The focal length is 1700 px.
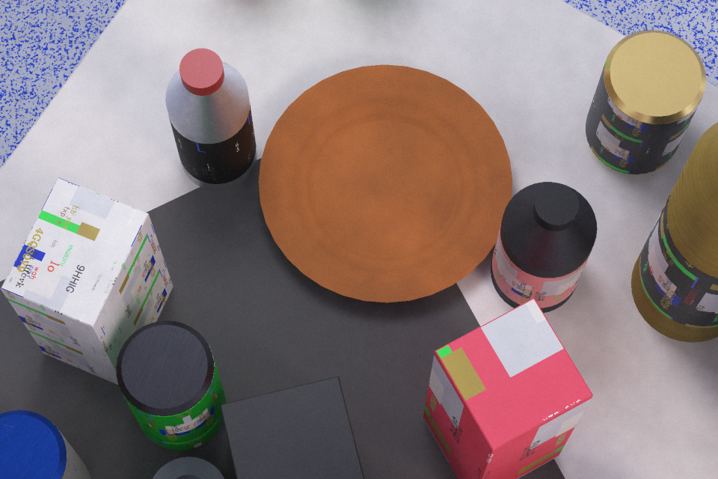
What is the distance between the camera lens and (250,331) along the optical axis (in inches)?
50.29

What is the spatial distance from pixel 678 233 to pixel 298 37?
1.257ft

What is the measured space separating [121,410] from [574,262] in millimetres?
351

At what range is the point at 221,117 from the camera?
119.8cm

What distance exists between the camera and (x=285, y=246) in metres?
1.281

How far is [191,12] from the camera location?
53.63 inches

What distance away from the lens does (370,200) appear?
1307 mm

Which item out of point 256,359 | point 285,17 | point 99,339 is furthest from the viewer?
point 285,17

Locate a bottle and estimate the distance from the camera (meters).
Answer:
(212, 121), 1.198 meters

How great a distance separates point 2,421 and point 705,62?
1457 millimetres

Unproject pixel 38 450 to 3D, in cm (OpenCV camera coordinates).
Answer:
(-21.2, 13.9, 112.4)

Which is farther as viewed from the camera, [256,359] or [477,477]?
[256,359]

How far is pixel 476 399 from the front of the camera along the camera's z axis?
106.5cm

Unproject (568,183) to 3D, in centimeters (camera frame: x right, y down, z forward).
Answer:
(16.2, -4.3, 131.6)

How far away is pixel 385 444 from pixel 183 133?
0.887 feet

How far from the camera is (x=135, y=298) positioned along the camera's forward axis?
1188 millimetres

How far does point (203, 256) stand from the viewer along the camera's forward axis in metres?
1.296

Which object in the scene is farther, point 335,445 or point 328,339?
point 328,339
